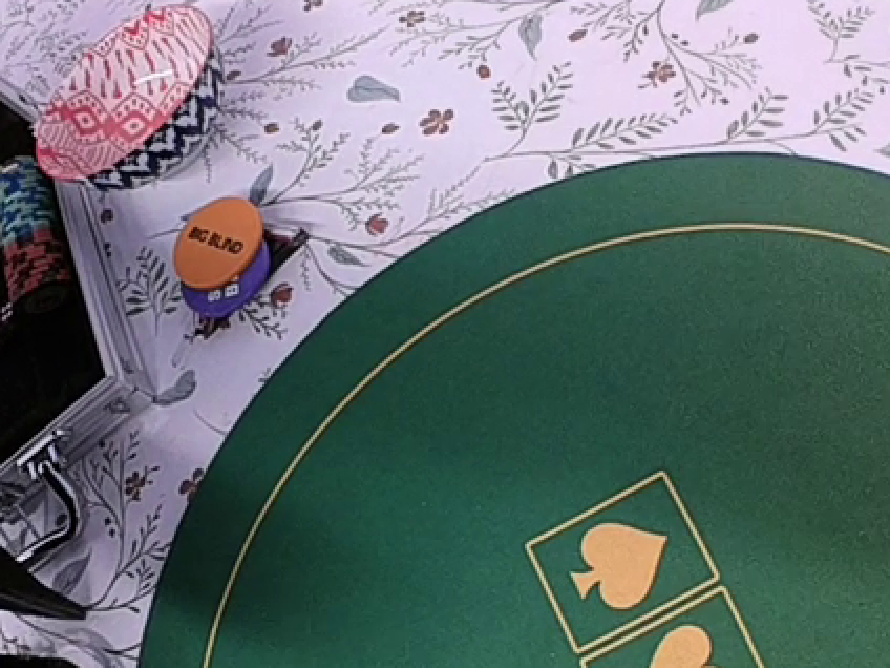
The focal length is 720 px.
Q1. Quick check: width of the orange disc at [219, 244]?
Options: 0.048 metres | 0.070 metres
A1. 0.048 metres

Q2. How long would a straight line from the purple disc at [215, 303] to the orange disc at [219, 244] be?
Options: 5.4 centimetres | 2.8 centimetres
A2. 2.8 centimetres

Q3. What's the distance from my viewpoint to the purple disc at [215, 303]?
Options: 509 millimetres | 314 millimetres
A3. 314 millimetres

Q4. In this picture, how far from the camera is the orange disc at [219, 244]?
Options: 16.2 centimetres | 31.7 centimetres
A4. 31.7 centimetres

